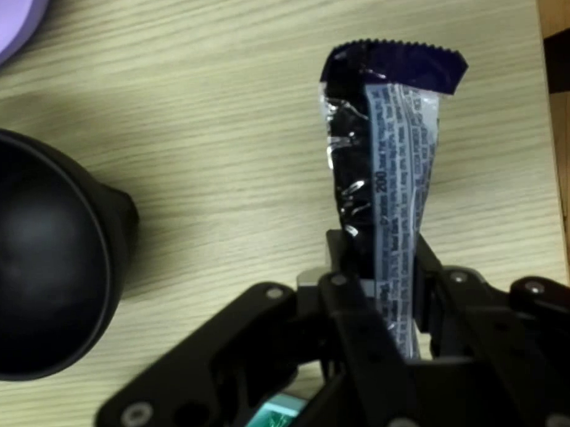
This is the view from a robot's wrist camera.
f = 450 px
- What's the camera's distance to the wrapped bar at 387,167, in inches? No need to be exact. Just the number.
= 5
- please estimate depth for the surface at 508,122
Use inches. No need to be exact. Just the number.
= 9
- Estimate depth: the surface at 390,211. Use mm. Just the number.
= 142
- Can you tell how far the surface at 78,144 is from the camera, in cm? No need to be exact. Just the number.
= 26
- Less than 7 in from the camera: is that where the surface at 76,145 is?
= no
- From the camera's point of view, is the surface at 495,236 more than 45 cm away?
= no
